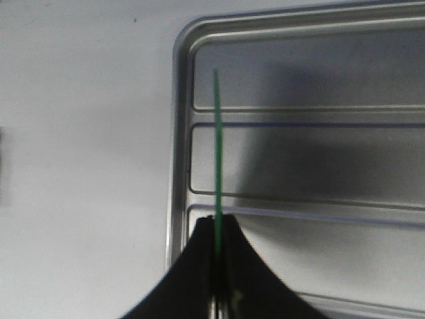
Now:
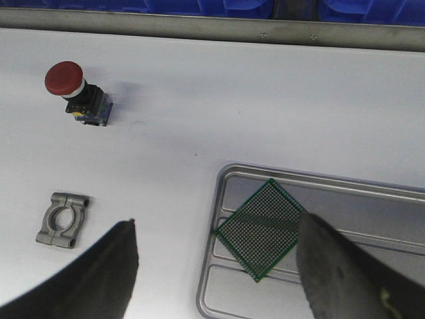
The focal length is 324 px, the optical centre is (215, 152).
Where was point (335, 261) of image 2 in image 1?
on the gripper
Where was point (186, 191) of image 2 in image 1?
[131, 89]
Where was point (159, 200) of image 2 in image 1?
[93, 113]
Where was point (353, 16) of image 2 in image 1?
out of view
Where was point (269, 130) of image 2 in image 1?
out of view
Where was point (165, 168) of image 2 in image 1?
[92, 56]
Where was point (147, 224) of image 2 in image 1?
[84, 156]
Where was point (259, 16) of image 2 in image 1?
out of view
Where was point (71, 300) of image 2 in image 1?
on the gripper
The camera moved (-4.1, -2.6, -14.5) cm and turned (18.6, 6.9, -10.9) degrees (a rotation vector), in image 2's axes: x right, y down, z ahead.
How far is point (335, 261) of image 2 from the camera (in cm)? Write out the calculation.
Match in image 1: it moves with the camera, so can't triangulate
Estimated depth ≈ 8.6 cm
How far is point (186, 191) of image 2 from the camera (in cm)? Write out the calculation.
Match in image 1: (131, 89)
Lens distortion: small
With the camera's turn undone = (131, 89) rotated by (-18.6, -6.9, 10.9) degrees = (93, 175)
Parallax in x = 93 − 186 = -93 px
Pixels from centre = 93 − 215 = -122 px
Depth = (focal length × move right − pixels from centre × move ahead) / parallax = (324 × (-4.1) − (-122) × (-14.5)) / (-93) = (-1328.4 − 1769) / (-93) = -3097.4 / (-93) = 33.3 cm
